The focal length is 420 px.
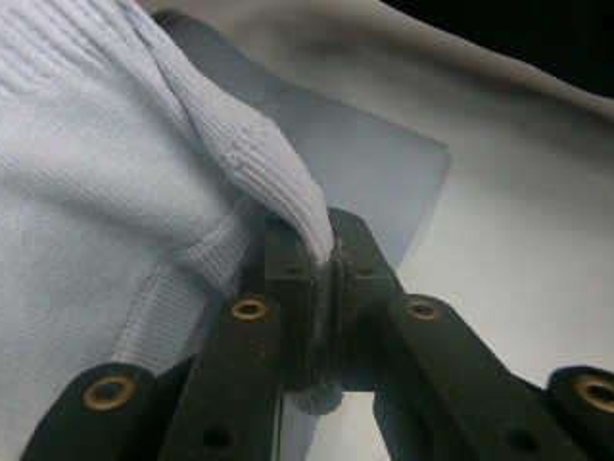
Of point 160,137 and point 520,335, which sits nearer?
point 160,137

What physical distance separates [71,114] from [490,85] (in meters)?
0.181

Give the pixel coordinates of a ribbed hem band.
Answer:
(183, 260)

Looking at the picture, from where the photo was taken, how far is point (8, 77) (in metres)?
0.106

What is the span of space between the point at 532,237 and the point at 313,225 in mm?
118

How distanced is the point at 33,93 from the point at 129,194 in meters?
0.038

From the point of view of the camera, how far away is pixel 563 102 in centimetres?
20.2

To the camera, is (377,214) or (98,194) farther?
(377,214)

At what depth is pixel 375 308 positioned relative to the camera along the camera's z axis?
0.081 meters

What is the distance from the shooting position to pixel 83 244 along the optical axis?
11.9 centimetres

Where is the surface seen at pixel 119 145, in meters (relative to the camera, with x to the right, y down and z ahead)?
(-0.053, -0.024, 0.114)

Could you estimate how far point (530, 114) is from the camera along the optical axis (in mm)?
198

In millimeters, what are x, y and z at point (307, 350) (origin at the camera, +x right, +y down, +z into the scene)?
(0, 24, 83)

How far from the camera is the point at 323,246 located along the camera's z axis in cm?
9.7

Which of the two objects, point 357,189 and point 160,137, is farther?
point 357,189

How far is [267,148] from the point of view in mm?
99

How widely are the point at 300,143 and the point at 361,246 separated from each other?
0.089 m

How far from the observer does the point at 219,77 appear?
17.5 centimetres
